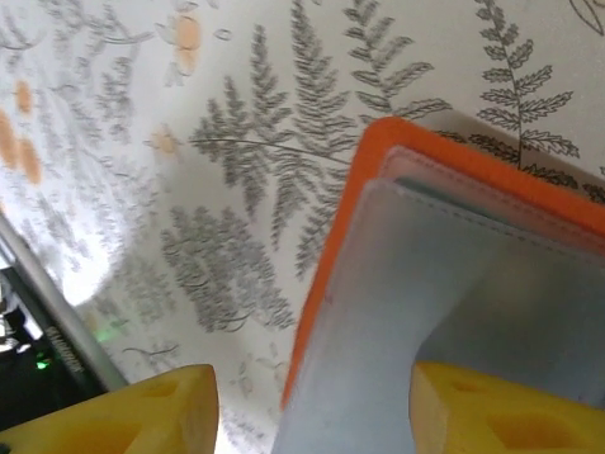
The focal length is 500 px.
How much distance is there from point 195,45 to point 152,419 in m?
0.128

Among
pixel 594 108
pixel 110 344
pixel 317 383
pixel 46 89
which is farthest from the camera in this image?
pixel 110 344

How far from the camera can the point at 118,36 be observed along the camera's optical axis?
0.195 m

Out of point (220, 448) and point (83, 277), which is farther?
point (83, 277)

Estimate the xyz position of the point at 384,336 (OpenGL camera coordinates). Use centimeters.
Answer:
(1.7, -2.2, -10.0)

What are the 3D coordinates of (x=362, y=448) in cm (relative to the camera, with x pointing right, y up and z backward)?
(1.4, -5.0, -11.5)

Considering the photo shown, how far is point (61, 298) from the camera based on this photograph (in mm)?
323

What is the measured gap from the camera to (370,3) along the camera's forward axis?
11.4 centimetres

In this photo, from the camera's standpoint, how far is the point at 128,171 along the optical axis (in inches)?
8.54

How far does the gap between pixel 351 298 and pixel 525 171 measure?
0.044 metres

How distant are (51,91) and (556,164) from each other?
0.806 feet

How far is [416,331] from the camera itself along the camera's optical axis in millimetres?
97

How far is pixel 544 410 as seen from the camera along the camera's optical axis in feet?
0.237

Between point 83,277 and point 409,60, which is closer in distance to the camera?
point 409,60

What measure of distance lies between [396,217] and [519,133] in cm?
3.3

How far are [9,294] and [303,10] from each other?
0.344 m

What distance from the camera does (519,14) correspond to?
0.093m

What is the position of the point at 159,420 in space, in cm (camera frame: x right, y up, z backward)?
(-2.0, -2.7, -7.1)

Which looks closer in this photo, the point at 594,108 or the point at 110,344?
the point at 594,108

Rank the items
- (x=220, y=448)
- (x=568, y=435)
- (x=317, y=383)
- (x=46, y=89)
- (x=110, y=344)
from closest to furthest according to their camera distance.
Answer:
(x=568, y=435), (x=317, y=383), (x=220, y=448), (x=46, y=89), (x=110, y=344)

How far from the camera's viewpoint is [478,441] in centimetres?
6.4

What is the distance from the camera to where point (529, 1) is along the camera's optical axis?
0.300 feet
